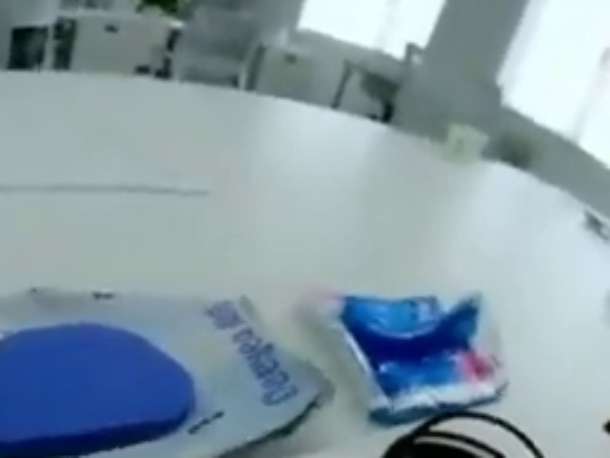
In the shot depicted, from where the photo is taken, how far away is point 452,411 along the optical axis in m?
0.287

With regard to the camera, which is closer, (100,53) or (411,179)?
(411,179)

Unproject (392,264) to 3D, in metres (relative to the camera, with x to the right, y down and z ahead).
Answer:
(0.080, 0.031, 0.459)

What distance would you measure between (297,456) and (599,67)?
263.2cm

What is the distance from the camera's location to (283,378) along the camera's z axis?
229 mm

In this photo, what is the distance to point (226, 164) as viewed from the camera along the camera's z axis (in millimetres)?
567

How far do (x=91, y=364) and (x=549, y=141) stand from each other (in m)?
2.648

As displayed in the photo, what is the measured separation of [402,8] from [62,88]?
10.300 ft

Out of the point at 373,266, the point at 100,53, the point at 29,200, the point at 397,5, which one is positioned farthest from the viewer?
the point at 397,5

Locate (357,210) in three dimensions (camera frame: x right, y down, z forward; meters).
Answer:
(0.058, -0.022, 0.564)

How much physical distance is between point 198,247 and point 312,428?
17.9 cm

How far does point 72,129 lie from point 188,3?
3227 millimetres

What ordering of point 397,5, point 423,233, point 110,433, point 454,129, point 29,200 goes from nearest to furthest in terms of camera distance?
point 110,433
point 29,200
point 423,233
point 454,129
point 397,5

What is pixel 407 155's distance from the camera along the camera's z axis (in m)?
0.995

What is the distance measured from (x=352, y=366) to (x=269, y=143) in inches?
19.55

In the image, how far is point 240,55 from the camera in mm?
3145

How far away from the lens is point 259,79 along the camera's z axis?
3262mm

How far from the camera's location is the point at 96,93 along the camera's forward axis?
746 millimetres

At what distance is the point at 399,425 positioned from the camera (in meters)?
0.260

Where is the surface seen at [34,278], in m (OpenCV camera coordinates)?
(-0.164, 0.022, 0.276)

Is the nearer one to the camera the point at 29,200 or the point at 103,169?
the point at 29,200

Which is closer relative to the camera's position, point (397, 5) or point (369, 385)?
point (369, 385)

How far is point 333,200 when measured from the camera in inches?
22.41
